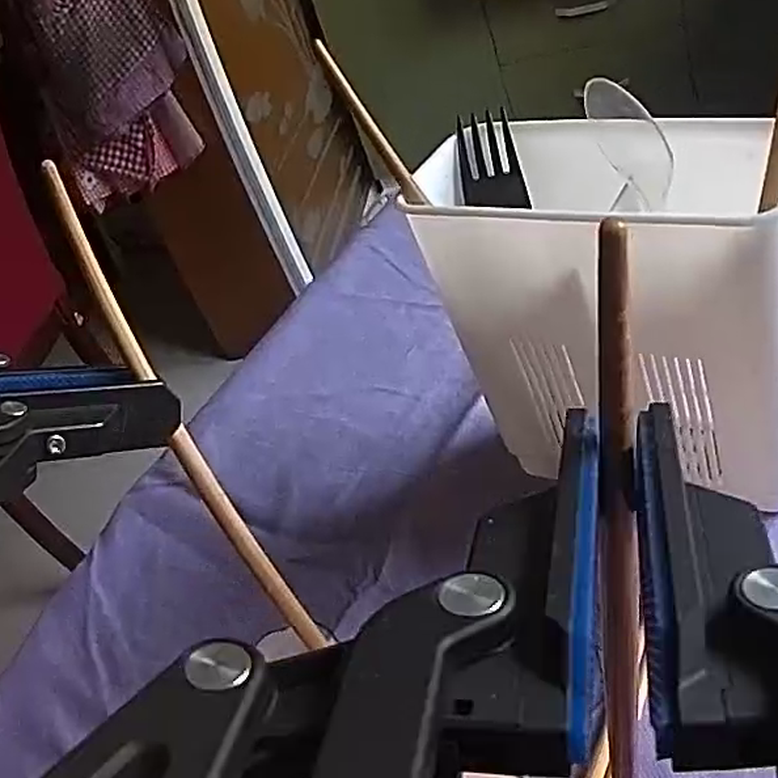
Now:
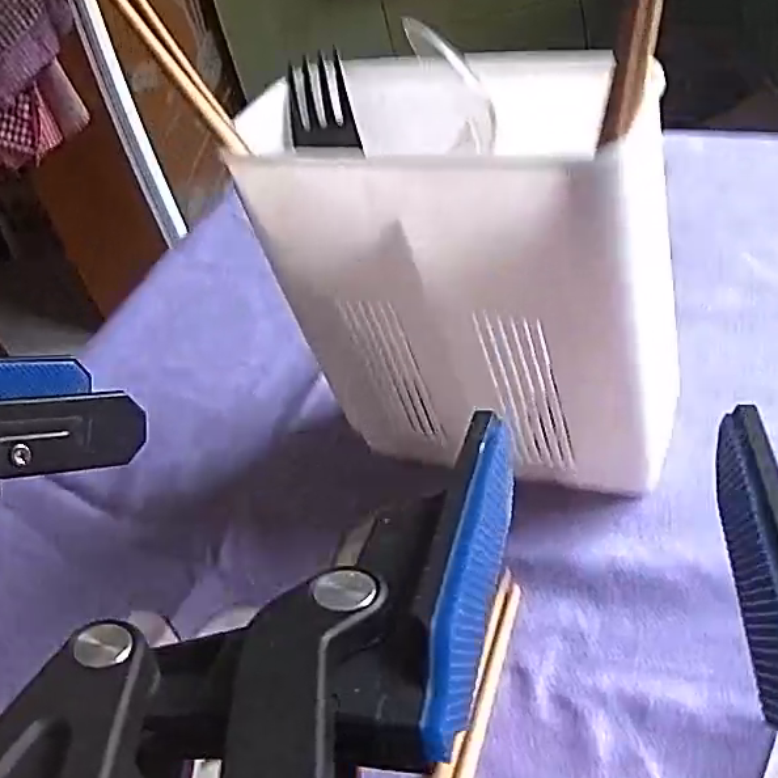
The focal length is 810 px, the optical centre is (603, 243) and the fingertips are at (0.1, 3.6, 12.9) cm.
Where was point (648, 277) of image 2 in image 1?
out of view
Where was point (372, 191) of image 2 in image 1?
[545, 243]
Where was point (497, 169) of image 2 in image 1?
[665, 225]
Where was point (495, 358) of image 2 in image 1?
[657, 391]
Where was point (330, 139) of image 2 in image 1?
[498, 189]
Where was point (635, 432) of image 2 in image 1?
out of view
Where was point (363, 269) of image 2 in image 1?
[536, 313]
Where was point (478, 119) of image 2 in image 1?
[648, 178]
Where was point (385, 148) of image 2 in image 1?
[553, 200]
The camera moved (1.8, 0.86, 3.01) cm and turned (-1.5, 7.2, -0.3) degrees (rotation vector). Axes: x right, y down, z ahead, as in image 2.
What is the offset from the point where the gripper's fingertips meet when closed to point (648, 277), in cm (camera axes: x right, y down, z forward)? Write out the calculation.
In image 1: out of view, so can't triangulate
Depth by eye ≈ 24.3 cm
Right of the camera = (x − centre x) × depth ÷ focal length = (648 − 603) × 24.3 ÷ 810 = 1.4 cm
Down from the camera = (y − centre y) × depth ÷ focal length = (277 − 243) × 24.3 ÷ 810 = 1.0 cm
From the fingertips = (right, down, depth) − fingertips = (1.4, 1.0, 24.3) − (0.1, 3.6, 12.9) = (1.3, -2.6, 11.4) cm
Would the fingertips close on that exact spot? no
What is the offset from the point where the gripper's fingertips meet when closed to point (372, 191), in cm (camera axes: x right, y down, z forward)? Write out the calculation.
In image 1: (545, 243)
Lens distortion: too large to triangulate
Depth by eye ≈ 23.4 cm
Right of the camera ≈ -6.9 cm
Down from the camera ≈ -1.5 cm
From the fingertips = (right, down, depth) − fingertips = (-6.9, -1.5, 23.4) − (0.1, 3.6, 12.9) = (-7.0, -5.1, 10.5) cm
Would the fingertips close on that exact spot? no
